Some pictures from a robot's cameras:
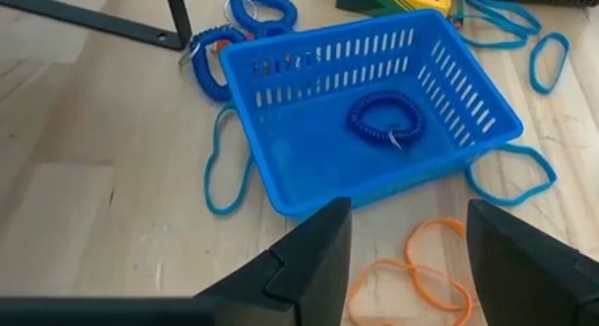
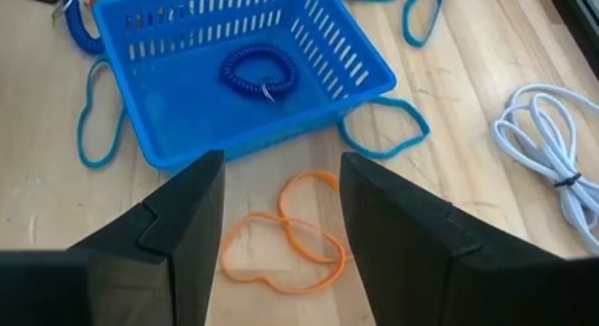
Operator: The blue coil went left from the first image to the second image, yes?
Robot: Yes
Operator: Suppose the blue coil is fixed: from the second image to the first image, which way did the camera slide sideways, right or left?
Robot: Left
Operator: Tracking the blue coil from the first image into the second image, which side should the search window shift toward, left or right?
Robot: Left
